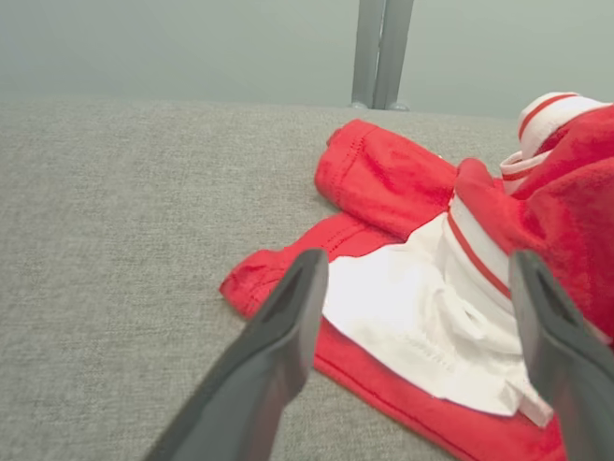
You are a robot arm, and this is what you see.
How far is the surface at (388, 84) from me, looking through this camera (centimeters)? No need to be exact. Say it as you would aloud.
sixty-nine centimetres
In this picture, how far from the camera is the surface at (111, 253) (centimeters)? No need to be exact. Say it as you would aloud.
twenty-three centimetres
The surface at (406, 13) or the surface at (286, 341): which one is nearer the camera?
the surface at (286, 341)
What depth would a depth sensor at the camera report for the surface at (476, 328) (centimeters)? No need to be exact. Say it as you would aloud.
seventeen centimetres
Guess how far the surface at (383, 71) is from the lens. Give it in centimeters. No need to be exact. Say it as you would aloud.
sixty-eight centimetres
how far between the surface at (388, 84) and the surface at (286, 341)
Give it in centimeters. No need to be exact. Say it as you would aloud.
sixty-six centimetres
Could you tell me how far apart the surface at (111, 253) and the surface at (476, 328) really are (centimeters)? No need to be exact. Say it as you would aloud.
seventeen centimetres
